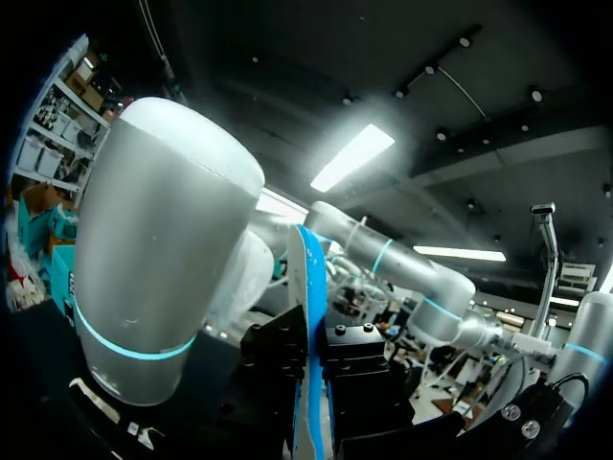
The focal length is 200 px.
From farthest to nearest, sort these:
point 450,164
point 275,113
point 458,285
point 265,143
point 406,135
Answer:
point 265,143
point 275,113
point 406,135
point 450,164
point 458,285

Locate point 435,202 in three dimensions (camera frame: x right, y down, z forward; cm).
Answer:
(193.2, -50.9, 272.5)

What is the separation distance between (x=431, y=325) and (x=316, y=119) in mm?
2780

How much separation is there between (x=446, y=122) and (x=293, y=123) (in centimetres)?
213.1

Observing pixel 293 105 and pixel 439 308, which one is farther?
pixel 293 105

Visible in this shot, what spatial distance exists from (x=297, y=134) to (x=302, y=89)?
933mm

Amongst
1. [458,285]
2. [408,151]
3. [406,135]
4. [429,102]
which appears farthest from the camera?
[408,151]

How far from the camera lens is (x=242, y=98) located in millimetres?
2535

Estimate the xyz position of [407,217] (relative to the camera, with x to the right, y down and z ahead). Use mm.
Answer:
(1813, -344, 3536)

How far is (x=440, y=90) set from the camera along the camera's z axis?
4.065ft

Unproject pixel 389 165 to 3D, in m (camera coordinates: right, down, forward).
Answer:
(1.119, -1.011, 2.659)

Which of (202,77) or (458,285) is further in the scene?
(202,77)

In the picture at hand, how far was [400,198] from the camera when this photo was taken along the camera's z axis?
123.76 inches

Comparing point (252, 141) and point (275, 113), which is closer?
point (275, 113)

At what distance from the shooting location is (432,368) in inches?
99.02

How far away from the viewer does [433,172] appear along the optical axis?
205.1cm

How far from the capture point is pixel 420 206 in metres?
3.03

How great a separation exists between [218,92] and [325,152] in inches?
85.57

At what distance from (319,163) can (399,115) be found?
5.937 ft

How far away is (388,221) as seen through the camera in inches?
159.91

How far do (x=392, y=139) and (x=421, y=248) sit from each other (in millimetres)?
3390

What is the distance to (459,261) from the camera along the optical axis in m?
3.68

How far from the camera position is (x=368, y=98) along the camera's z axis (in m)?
1.80
